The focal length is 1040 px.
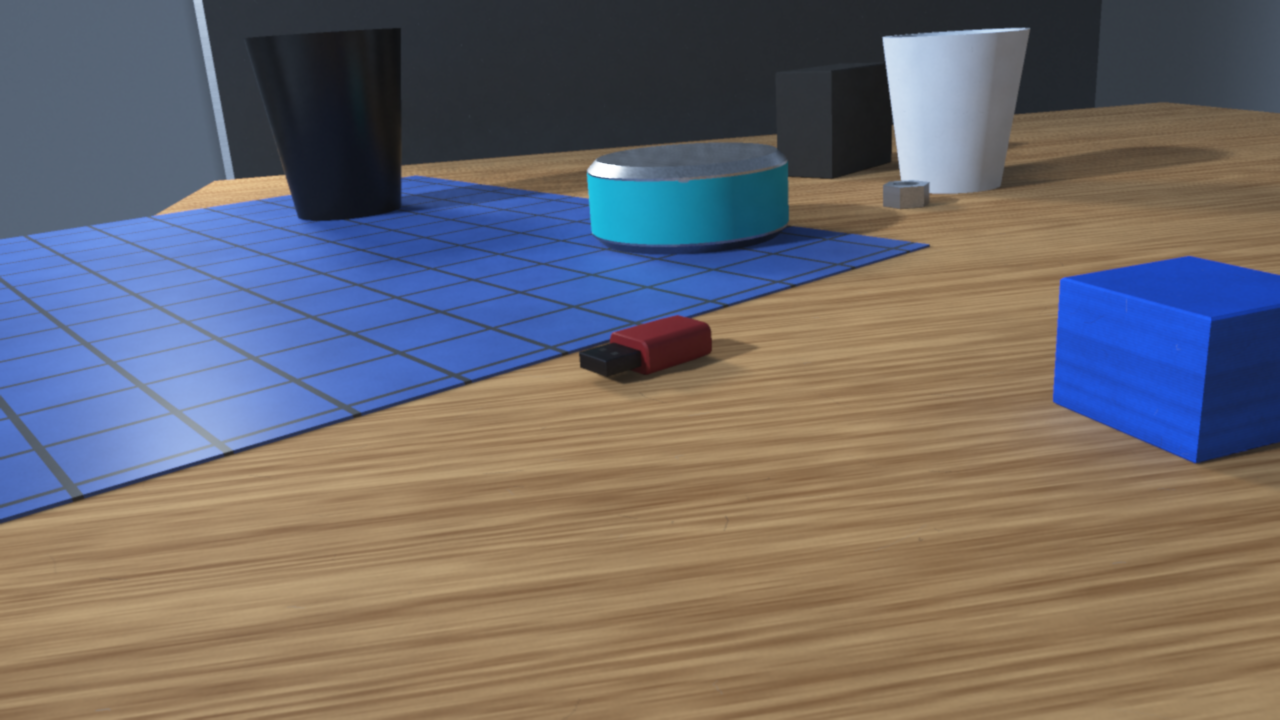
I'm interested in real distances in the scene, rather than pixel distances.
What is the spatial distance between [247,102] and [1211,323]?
0.824 metres

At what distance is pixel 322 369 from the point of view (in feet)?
0.984

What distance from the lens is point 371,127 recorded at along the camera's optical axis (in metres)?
0.543

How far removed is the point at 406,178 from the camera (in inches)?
27.64

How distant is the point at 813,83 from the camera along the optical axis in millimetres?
575

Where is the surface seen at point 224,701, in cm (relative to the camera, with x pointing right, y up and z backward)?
(-6.0, -5.0, -15.1)

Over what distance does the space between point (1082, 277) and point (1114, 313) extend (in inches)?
0.58

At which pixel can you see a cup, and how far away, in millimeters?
(335, 118), 532 millimeters

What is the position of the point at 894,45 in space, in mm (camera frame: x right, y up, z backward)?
(124, 153, -507)

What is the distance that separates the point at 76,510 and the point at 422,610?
3.77 inches

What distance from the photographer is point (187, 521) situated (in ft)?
0.691

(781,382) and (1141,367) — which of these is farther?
(781,382)

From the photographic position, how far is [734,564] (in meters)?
0.180

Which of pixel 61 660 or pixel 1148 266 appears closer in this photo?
pixel 61 660

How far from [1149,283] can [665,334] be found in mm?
118

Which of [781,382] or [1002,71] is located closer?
[781,382]

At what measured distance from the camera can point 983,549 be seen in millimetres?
179

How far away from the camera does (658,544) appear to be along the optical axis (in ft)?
0.618
